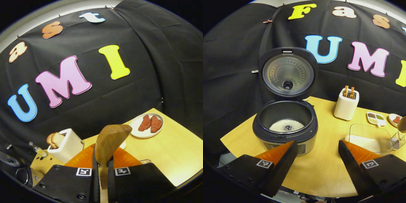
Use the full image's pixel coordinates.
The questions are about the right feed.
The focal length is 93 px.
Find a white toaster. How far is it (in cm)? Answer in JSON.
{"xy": [346, 104], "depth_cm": 50.2}
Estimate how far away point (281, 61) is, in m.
0.28
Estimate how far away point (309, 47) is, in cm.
68.9
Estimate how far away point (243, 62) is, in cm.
58.2
